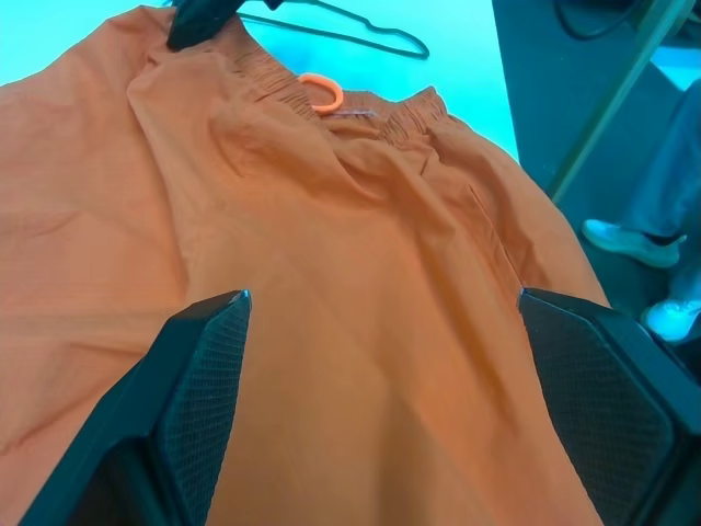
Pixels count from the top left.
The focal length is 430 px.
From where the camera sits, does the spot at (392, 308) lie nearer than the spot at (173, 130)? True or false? True
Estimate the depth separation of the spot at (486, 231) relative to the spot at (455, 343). 3.9 centimeters
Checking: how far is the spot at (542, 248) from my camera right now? 22.7 centimeters
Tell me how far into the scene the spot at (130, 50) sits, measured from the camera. 30.5 centimeters
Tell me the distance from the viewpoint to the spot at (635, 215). 126.6 centimeters
